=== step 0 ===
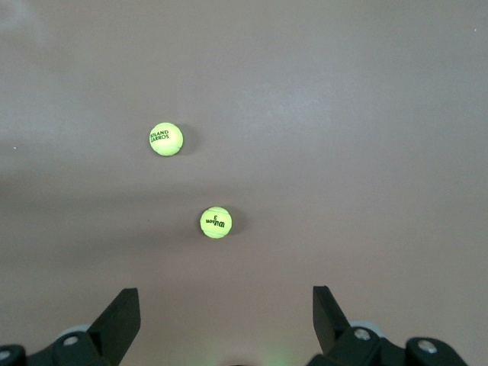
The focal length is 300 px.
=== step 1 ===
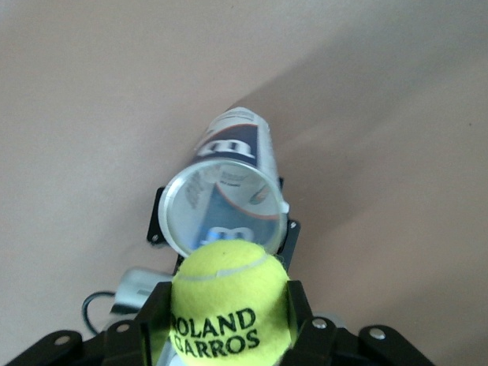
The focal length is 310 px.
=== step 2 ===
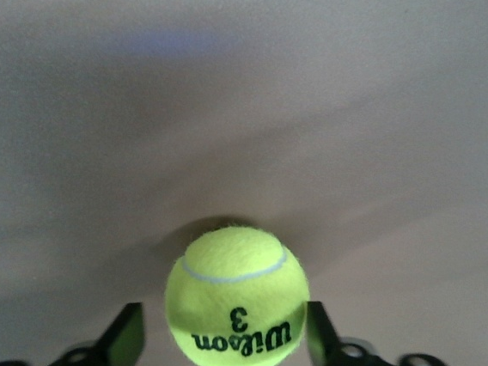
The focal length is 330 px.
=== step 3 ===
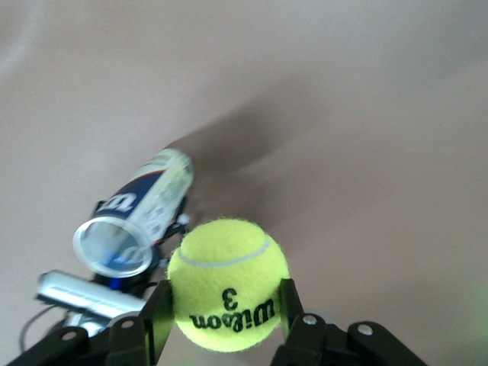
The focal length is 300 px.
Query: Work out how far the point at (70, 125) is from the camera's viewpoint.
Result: 46.5cm.
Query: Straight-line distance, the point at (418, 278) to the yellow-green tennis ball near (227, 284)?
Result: 51.3cm.
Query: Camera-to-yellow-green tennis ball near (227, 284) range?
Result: 13.6cm.
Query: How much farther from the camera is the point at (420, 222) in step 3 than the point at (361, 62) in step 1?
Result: 13.5cm.
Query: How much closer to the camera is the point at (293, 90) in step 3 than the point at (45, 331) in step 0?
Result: 32.3cm.
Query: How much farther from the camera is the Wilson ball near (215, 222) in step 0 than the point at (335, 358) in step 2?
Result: 51.5cm.
